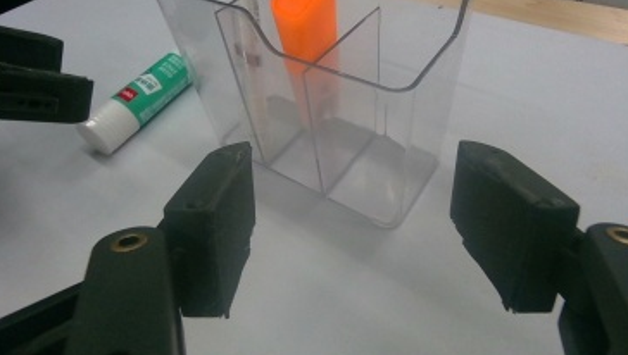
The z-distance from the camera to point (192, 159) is 23.6 centimetres.
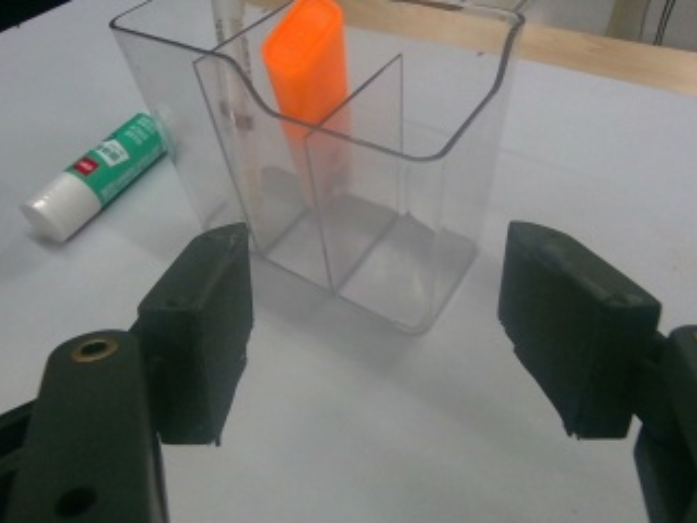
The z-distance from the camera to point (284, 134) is 14.6 centimetres.
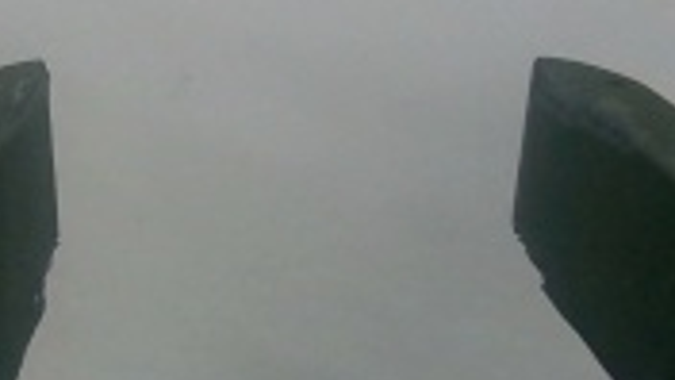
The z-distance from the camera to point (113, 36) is 19.5 centimetres.
